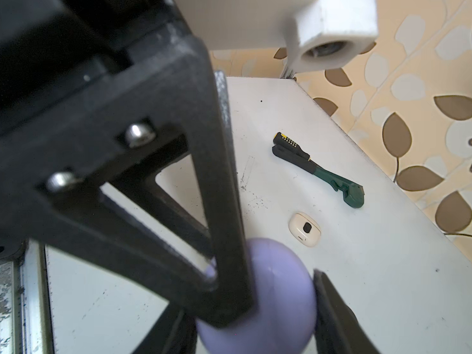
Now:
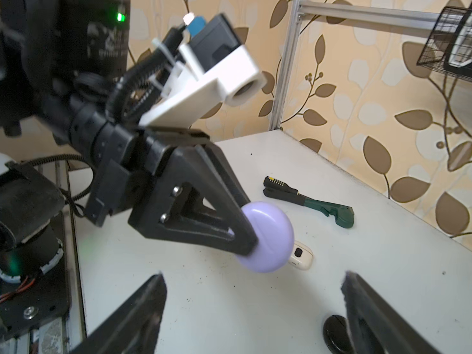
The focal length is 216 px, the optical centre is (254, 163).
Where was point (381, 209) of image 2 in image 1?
[388, 194]
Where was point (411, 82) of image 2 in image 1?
[470, 61]
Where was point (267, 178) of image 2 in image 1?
[279, 135]
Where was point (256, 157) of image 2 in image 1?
[266, 107]
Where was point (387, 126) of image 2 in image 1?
[421, 106]
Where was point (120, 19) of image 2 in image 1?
moved
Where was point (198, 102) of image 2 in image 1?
moved
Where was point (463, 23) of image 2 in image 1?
out of view
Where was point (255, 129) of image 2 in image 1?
[267, 72]
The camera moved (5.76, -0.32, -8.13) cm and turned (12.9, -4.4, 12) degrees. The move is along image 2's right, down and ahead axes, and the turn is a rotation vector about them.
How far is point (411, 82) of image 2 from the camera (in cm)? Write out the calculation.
In image 1: (470, 61)
Lens distortion: small, but non-square pixels can throw off triangulation
Depth by eye: about 55.9 cm
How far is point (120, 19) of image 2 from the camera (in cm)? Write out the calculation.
In image 1: it moved, so can't triangulate
Depth by eye: about 15.2 cm
